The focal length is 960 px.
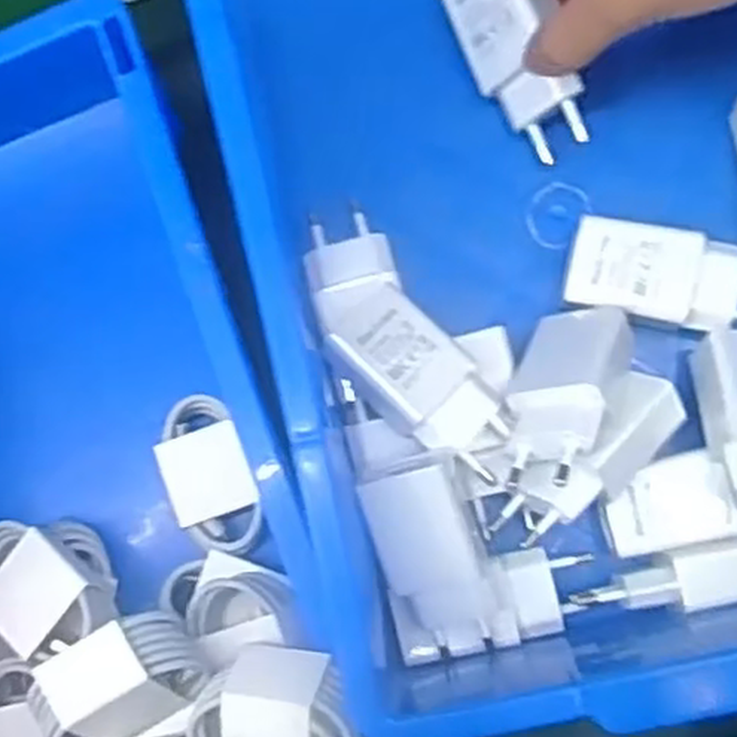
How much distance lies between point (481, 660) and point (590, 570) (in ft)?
0.202

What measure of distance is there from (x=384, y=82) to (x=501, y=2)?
6.1cm

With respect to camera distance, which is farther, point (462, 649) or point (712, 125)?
point (712, 125)

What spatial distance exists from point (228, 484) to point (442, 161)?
6.59 inches

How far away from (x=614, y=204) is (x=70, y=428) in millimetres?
251

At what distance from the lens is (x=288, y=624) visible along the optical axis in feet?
1.154

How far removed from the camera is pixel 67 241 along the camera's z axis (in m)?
0.425

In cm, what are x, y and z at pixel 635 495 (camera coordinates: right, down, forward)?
(10.2, 5.0, 37.8)

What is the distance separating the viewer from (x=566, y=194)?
0.421 meters

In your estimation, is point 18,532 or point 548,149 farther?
point 548,149

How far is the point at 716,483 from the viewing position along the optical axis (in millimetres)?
376

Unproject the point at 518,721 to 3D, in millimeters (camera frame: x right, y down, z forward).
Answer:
(49, 117, 310)

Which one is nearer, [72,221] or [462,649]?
[462,649]

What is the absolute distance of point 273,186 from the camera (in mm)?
409

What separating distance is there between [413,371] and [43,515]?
175 millimetres

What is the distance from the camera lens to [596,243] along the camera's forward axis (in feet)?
1.295

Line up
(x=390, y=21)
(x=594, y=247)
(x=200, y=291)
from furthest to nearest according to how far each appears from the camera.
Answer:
(x=390, y=21)
(x=594, y=247)
(x=200, y=291)

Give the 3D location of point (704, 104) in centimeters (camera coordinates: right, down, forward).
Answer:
(13.5, -10.5, 41.9)

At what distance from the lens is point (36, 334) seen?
421 millimetres

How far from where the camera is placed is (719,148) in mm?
420

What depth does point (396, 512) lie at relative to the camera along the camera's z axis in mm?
350

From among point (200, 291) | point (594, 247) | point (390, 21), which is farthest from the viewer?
point (390, 21)

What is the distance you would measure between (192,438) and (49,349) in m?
0.087
